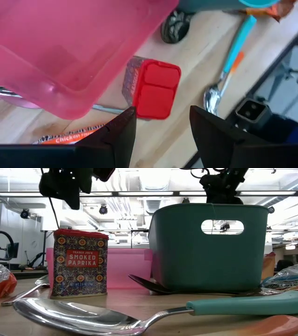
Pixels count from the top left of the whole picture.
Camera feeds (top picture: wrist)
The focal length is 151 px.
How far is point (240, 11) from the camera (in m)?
0.271
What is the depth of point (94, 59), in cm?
21.1
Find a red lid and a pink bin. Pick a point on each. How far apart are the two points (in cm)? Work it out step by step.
Red lid: pixel (156, 91), depth ≈ 16.4 cm
Pink bin: pixel (70, 51), depth ≈ 19.9 cm
Gap across the image ≈ 12.4 cm
Depth gap = 19.9 - 16.4 = 3.5 cm
Total distance = √(gap across the image² + depth gap²) = √(12.4² + 3.5²) = 12.9 cm
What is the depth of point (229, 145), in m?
0.062
